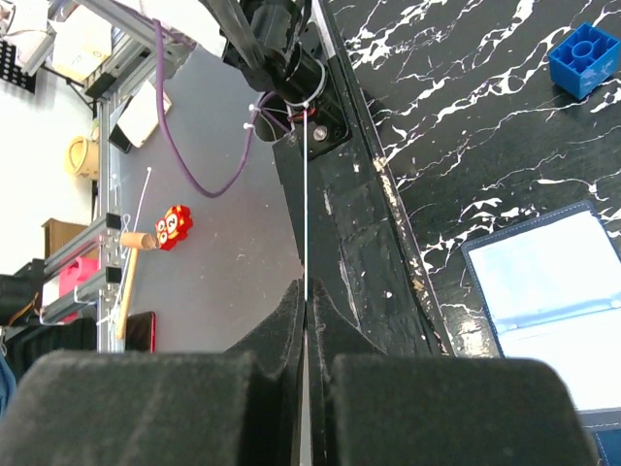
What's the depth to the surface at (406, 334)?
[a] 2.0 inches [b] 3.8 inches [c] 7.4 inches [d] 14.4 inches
d

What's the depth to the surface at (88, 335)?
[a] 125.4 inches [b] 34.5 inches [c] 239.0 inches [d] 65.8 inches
b

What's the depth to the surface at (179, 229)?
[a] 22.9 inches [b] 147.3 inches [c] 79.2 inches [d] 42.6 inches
a

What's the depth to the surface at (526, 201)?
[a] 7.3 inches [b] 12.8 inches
b

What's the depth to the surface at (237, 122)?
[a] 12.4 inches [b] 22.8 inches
b

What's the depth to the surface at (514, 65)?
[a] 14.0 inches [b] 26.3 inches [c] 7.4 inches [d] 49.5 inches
a

